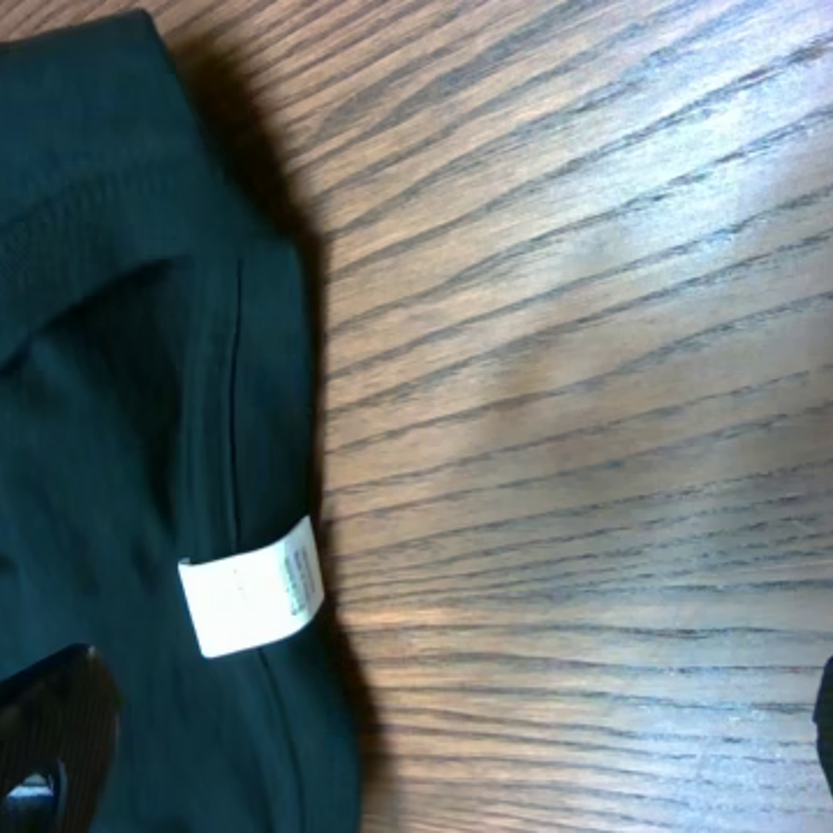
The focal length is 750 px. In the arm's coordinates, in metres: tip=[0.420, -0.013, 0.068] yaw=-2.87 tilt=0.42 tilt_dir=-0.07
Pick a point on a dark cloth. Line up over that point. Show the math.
Dark cloth: pixel (21, 366)
Spot straight below the gripper: (602, 482)
Offset right in the image ≈ -0.130 m
Offset up in the image ≈ 0.020 m
Image right, in the arm's axes = (cos(yaw), sin(yaw)) = (cos(-2.87), sin(-2.87)) = (-0.963, -0.268)
Image up, in the arm's axes = (-sin(yaw), cos(yaw)) = (0.268, -0.963)
Move = offset right × image right + offset up × image up = -0.130 × (-0.963, -0.268) + 0.020 × (0.268, -0.963) = (0.131, 0.016) m
Target = tip + move = (0.420, -0.013) + (0.131, 0.016) = (0.551, 0.003) m
Length of the move = √(0.131² + 0.016²) = 0.132 m
Lined up before moving (within 0.02 m)? 0.132 ≥ 0.02, so no
